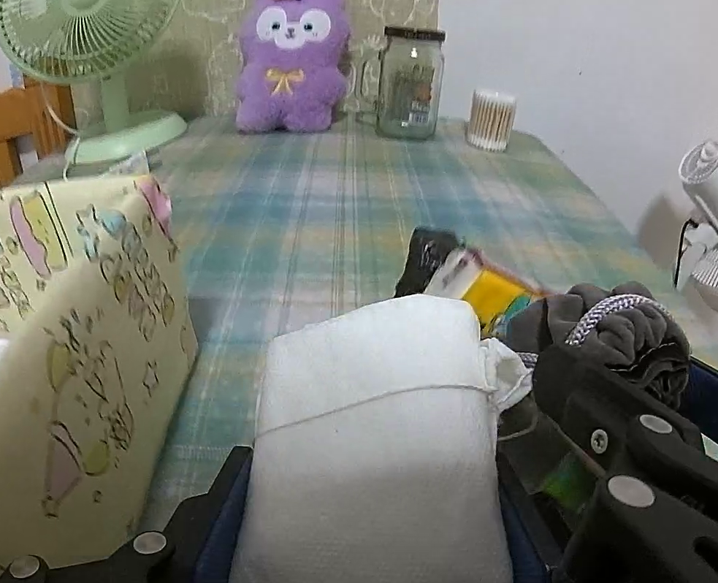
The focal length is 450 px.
1. Camera-to-point <584, 96> range, in centimetres? No need to be exact. Answer in JSON.
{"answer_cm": 59}
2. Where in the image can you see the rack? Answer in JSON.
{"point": null}
3. Can you see whether the green fan or point <539, 532> is farther from the camera? Answer in JSON.
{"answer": "green fan"}
4. What's the z-distance of the purple plush toy from the camera, in centimetres? No need to be exact. Answer in JSON.
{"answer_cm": 48}
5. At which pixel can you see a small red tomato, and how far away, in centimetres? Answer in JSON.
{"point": null, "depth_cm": null}
6. camera to point <434, 530> distance pls
Use centimetres. No need to be exact. Answer in JSON.
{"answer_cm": 8}
